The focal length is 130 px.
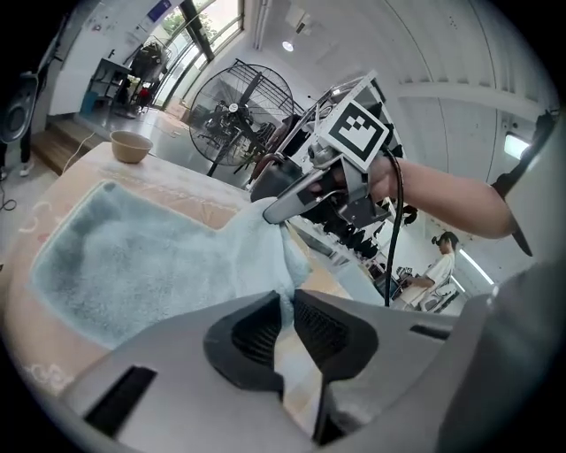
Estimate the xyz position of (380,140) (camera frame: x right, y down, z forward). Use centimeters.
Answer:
(10.8, -9.4, 11.5)

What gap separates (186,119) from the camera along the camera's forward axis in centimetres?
316.8

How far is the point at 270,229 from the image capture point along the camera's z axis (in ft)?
0.588

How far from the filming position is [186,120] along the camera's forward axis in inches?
125.88

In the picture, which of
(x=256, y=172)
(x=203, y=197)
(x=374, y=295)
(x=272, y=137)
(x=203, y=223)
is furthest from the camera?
(x=272, y=137)

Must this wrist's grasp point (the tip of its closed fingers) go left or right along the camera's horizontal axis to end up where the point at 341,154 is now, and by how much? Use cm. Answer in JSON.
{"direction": "right", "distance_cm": 5.3}

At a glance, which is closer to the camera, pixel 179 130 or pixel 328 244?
pixel 328 244

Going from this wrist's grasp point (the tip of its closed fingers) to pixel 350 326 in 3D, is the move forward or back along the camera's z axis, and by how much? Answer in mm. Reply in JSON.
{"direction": "back", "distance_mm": 57}

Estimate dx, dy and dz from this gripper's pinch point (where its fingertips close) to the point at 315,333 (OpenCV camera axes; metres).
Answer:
(0.014, 0.023, -0.034)

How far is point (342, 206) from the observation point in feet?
0.576

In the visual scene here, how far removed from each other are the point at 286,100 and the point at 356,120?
6.794m

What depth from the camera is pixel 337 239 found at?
142.6 centimetres

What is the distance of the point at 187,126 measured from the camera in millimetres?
2917

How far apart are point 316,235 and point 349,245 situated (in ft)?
1.577

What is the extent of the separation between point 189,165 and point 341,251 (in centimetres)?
217.7

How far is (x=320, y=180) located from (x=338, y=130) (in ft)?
0.197

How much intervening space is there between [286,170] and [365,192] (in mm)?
364

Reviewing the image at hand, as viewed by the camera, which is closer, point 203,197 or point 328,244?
point 203,197

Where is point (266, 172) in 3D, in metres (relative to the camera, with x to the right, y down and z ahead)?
(-0.063, -0.191, 0.468)

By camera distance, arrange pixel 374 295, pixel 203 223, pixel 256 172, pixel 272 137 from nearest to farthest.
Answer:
1. pixel 203 223
2. pixel 256 172
3. pixel 374 295
4. pixel 272 137

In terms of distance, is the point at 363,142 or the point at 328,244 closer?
the point at 363,142

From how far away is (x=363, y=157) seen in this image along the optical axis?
0.122m

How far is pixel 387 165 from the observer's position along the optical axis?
14.0cm

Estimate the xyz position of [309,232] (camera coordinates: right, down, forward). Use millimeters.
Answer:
(233, 76, 1226)

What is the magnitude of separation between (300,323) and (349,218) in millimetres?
145

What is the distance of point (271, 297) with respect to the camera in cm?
9.3

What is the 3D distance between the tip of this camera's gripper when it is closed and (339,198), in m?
0.136
